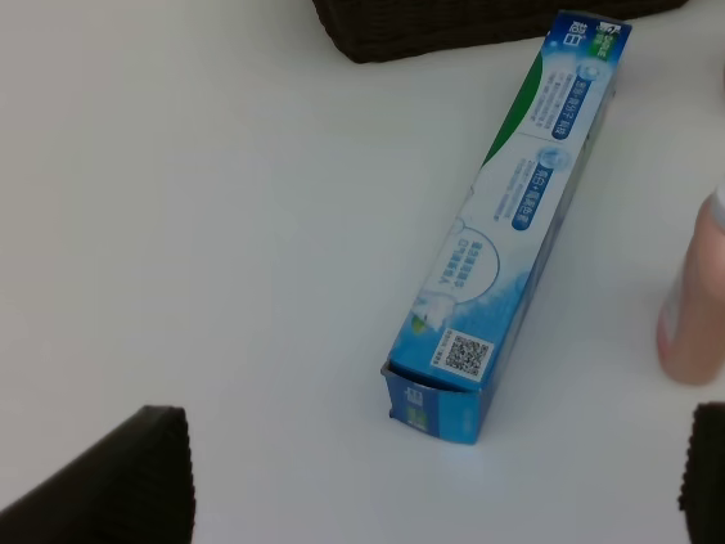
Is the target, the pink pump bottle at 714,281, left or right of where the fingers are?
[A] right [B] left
[A] right
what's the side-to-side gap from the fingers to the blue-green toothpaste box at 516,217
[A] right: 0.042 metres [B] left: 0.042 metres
[A] right: 0.042 metres
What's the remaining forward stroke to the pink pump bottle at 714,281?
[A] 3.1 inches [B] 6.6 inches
[B] 6.6 inches
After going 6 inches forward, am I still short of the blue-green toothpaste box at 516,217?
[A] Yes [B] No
[A] Yes
